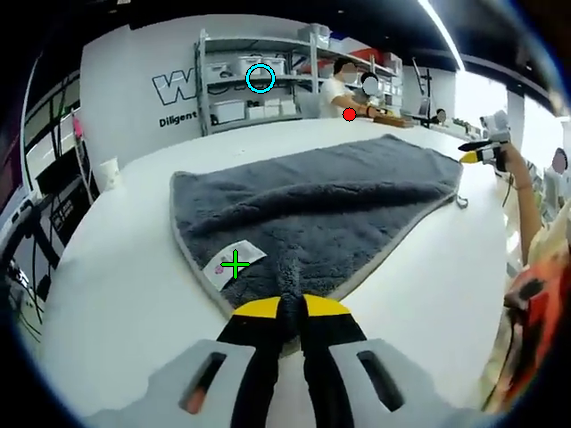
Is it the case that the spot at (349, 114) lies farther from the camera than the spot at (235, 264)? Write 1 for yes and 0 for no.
1
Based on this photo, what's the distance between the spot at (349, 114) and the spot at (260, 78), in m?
1.148 m
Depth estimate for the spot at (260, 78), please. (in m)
1.785 m
